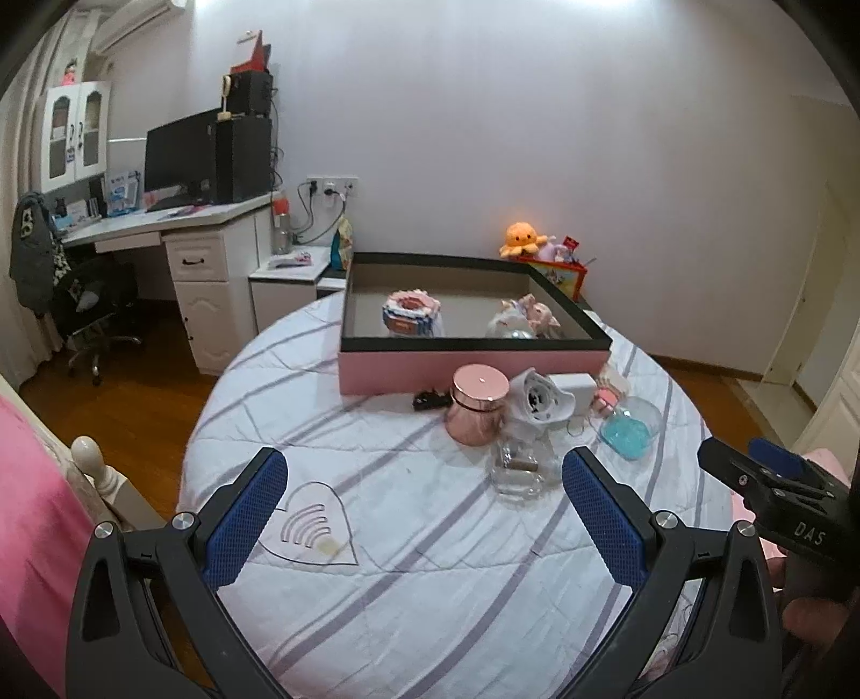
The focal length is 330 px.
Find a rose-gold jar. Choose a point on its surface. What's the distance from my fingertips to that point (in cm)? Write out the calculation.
Where the fingertips would meet: at (421, 440), depth ≈ 13.1 cm
Rose-gold jar: at (473, 418), depth ≈ 24.8 cm
Ahead = object depth − fingertip depth = 24.8 − 13.1 = 11.7 cm
Right of the fingertips ≈ 3.9 cm
Down from the fingertips ≈ 1.4 cm
Distance = √(ahead² + right² + down²) = √(11.7² + 3.9² + 1.4²) = 12.4 cm
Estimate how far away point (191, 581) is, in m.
0.042
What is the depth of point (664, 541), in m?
0.053
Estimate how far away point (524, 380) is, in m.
0.252
